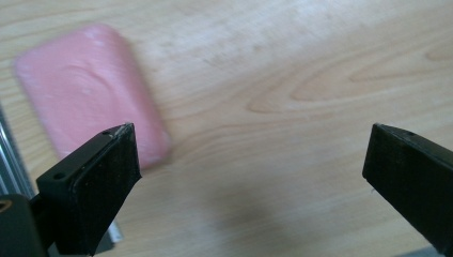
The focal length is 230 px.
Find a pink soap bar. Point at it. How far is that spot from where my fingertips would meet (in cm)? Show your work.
Where the fingertips would meet: pixel (247, 141), depth ≈ 11.2 cm
Pink soap bar: pixel (88, 89), depth ≈ 11.3 cm
Ahead = object depth − fingertip depth = 11.3 − 11.2 = 0.1 cm
Right of the fingertips ≈ -7.8 cm
Down from the fingertips ≈ -2.6 cm
Distance = √(ahead² + right² + down²) = √(0.1² + (-7.8)² + (-2.6)²) = 8.2 cm
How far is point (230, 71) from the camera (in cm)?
14.4
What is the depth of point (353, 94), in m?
0.148
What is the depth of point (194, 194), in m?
0.150
